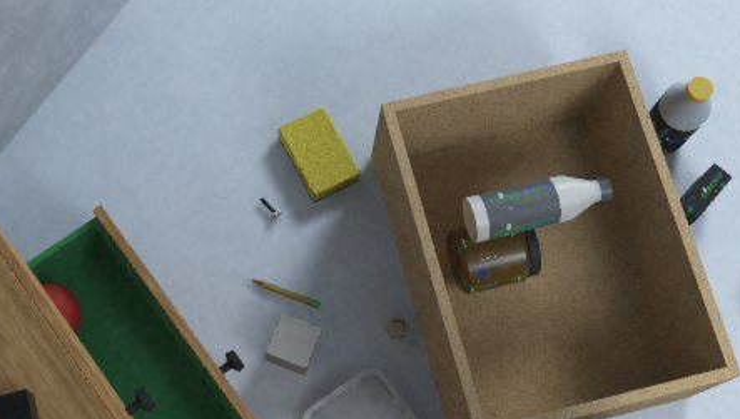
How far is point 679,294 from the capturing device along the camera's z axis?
4.357 ft

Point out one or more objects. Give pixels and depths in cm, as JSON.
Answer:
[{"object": "bottle", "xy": [680, 112], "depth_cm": 138.7}]

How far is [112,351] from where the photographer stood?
1350 millimetres

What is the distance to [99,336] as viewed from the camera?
1.35 meters

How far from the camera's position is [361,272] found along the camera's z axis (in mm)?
1422

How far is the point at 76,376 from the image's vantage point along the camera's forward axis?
108.4 cm

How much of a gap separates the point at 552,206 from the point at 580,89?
169 mm

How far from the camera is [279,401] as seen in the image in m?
1.36

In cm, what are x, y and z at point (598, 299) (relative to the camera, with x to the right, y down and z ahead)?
(28.8, 11.4, 143.0)

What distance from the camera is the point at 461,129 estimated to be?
143.0 centimetres

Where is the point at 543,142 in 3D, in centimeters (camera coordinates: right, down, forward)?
(22.7, -8.7, 149.0)

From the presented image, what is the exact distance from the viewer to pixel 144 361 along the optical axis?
1349 mm
